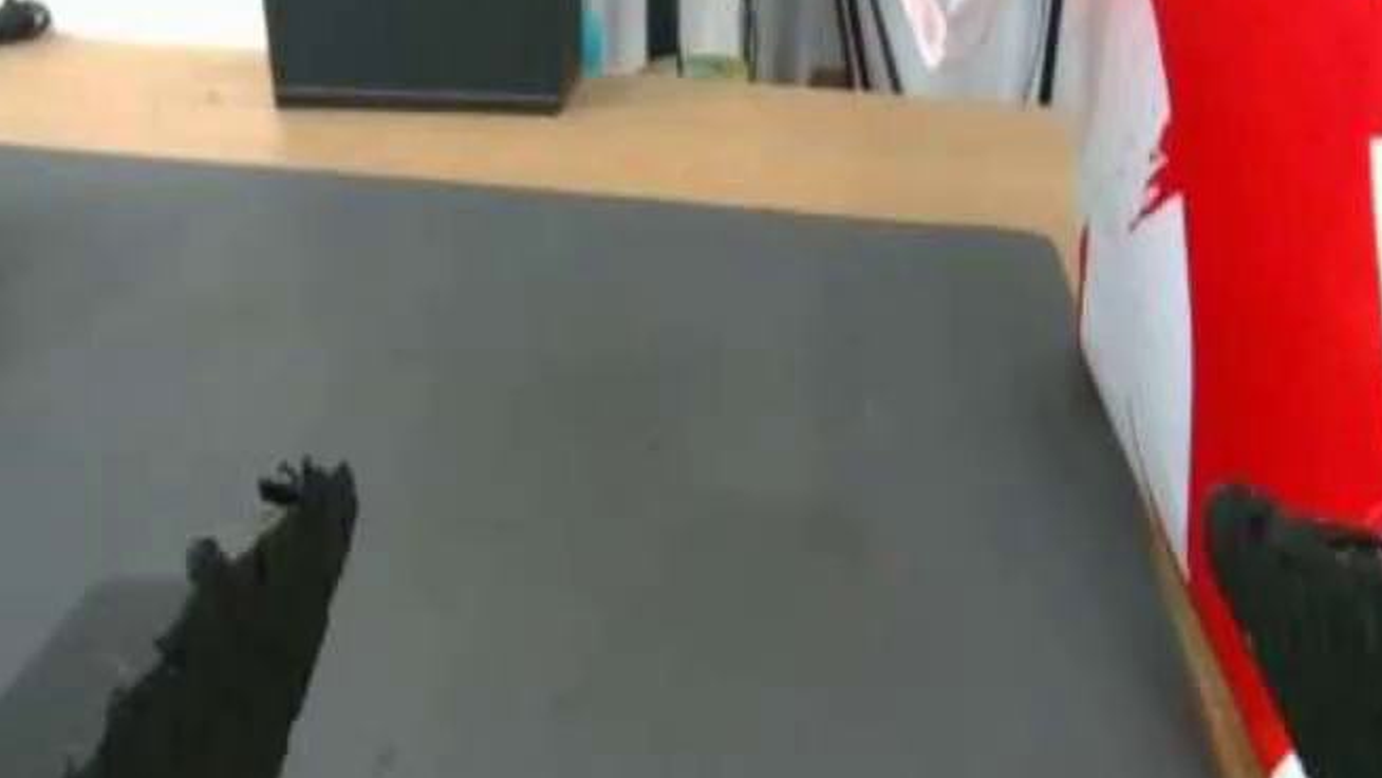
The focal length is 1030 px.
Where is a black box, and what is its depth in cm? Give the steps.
Pixel: (400, 1)
Edge pixels: (266, 1), (580, 6)
Apparent size = sqrt((580 - 266)**2 + (6 - 1)**2) = 314 px
Physical size ~ 21.2 cm
Depth = focal length * physical size / apparent size = 1030 * 21.2 / 314 = 69.5 cm
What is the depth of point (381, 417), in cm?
39.3
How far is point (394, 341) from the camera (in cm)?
43.9
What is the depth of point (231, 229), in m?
0.53
